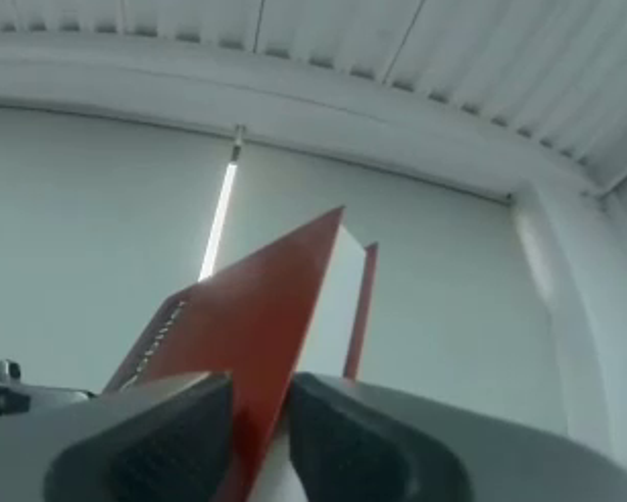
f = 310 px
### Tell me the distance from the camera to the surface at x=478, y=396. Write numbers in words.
One hundred thirteen centimetres.

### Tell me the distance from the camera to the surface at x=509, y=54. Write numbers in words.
One hundred thirty-five centimetres.

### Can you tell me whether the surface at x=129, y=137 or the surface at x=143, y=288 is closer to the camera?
The surface at x=143, y=288.

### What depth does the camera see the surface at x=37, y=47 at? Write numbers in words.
One hundred five centimetres.

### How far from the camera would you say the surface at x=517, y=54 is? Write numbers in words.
One hundred thirty-four centimetres.

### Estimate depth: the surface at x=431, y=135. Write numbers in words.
One hundred fifty-seven centimetres.

